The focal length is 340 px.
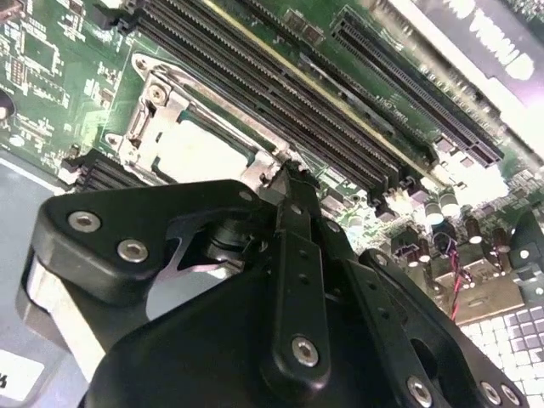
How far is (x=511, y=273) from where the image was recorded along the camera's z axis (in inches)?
6.82

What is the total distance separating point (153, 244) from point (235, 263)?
1.62 inches

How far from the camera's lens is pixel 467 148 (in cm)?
13.9

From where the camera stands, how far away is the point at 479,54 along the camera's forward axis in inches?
2.41

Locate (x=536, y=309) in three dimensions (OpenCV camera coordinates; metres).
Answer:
(0.127, 0.051, 0.158)

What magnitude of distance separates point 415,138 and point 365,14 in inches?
2.22

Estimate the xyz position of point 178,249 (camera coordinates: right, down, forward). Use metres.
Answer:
(-0.026, 0.013, 0.094)

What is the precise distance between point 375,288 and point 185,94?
11.9 centimetres

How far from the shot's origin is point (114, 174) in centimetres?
20.8

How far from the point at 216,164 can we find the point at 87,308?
119 millimetres

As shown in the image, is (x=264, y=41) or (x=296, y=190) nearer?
(x=264, y=41)

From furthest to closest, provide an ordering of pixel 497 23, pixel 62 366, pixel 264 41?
pixel 62 366, pixel 264 41, pixel 497 23

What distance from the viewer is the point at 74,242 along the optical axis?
6.5 cm

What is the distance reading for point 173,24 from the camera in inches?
5.32

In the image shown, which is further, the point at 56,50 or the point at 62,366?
the point at 62,366

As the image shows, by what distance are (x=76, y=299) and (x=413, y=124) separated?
0.462 ft

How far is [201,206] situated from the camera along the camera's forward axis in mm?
94

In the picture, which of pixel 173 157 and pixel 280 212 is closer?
pixel 280 212

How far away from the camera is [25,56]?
0.537 ft

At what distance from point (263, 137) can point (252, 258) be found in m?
0.078

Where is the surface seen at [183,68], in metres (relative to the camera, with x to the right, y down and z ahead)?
(-0.039, -0.060, 0.151)

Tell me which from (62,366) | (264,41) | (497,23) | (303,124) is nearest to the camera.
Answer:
(497,23)

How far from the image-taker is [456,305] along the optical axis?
191 mm
